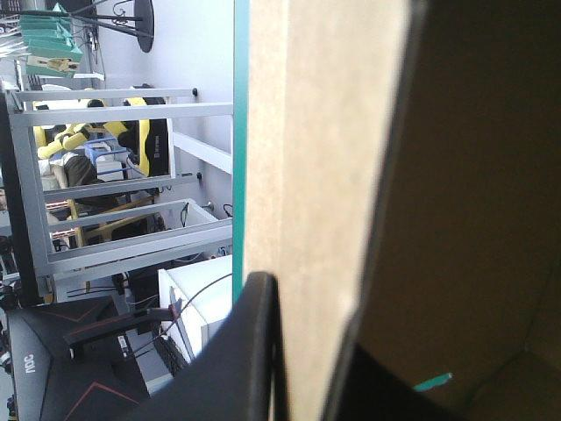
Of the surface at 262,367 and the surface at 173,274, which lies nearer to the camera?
surface at 262,367

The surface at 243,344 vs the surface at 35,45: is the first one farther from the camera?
No.

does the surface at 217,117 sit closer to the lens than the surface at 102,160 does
Yes.

